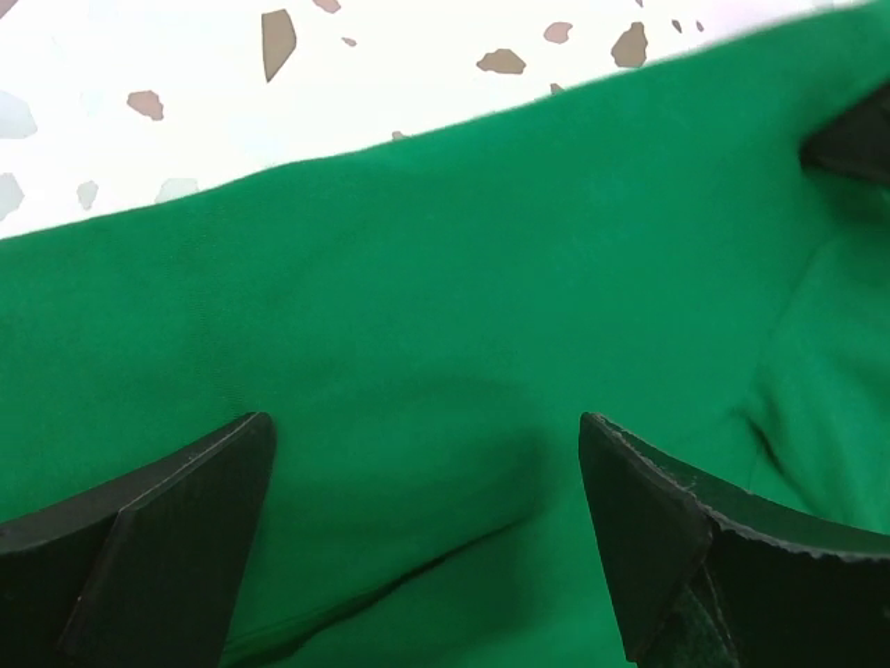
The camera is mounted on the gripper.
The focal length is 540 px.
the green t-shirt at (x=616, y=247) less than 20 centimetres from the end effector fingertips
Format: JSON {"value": true}
